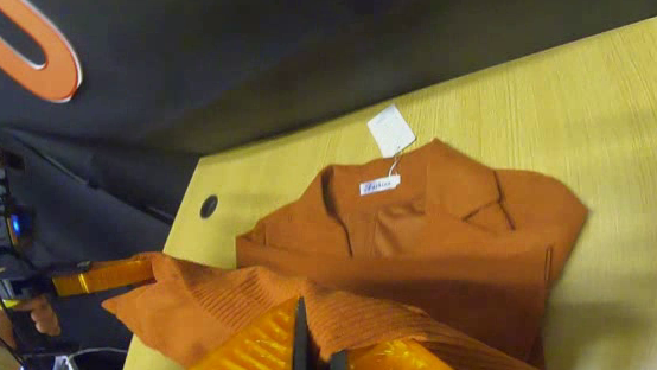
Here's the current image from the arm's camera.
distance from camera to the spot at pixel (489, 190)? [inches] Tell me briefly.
In camera coordinates, the spot at pixel (489, 190) has a depth of 13.3 in.
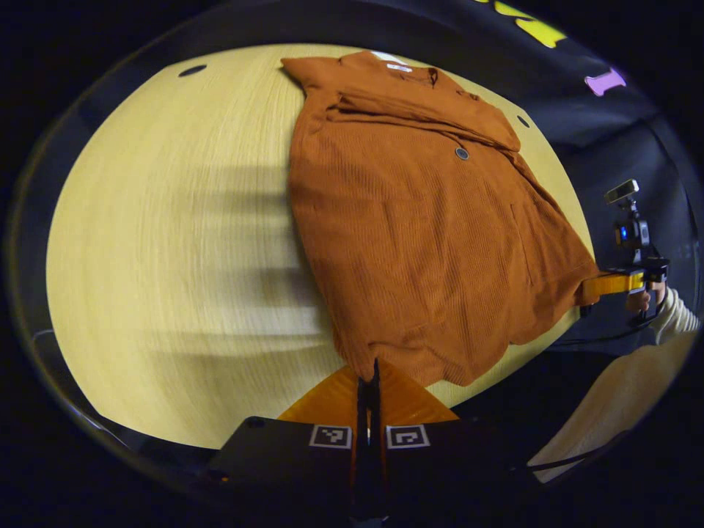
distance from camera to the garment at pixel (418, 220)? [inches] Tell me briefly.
In camera coordinates, the garment at pixel (418, 220) has a depth of 8.9 in.
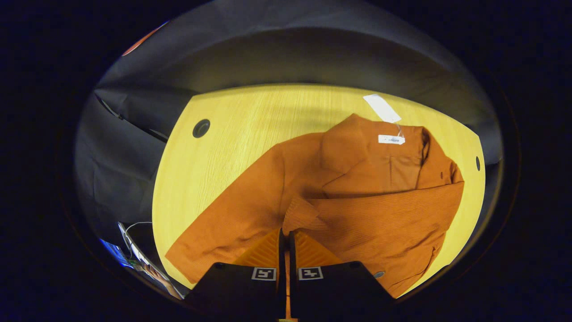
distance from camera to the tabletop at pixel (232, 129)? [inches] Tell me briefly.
In camera coordinates, the tabletop at pixel (232, 129) has a depth of 9.7 in.
